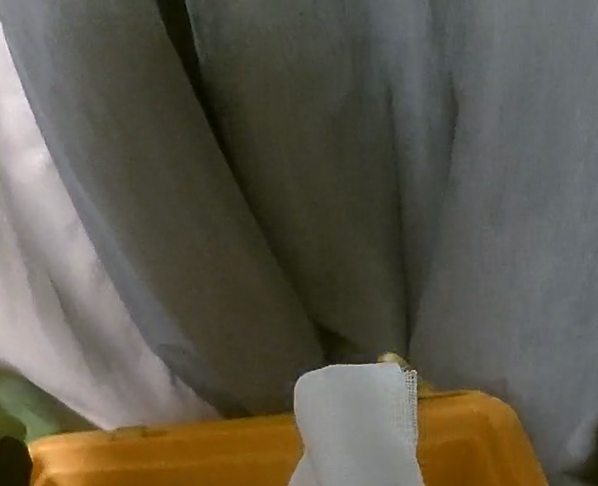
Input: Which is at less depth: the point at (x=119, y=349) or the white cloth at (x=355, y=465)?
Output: Of the white cloth at (x=355, y=465) and the point at (x=119, y=349), the one nearer the lens is the white cloth at (x=355, y=465).
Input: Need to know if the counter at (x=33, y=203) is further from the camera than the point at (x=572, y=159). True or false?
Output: I can't see the counter here.
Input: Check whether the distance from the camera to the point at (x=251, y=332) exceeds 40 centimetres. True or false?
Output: false
